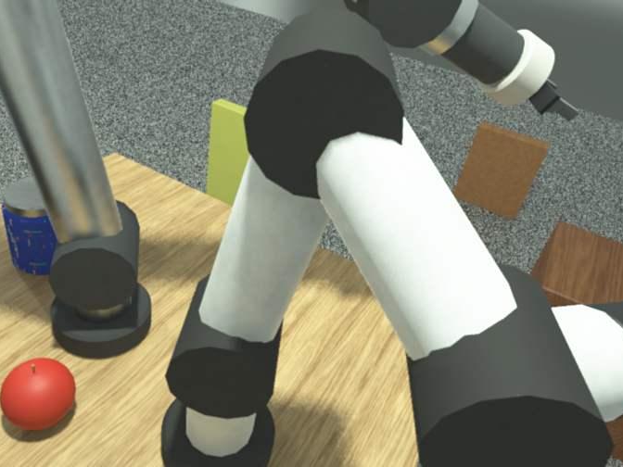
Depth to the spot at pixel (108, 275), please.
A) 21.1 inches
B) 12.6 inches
A
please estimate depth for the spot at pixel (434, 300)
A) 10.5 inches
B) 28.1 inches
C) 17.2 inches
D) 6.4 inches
A
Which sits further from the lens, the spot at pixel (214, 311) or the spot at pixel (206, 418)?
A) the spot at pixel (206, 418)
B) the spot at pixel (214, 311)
A
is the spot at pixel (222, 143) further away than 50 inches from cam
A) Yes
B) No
A
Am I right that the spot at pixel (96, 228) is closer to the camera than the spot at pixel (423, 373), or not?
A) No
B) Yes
A
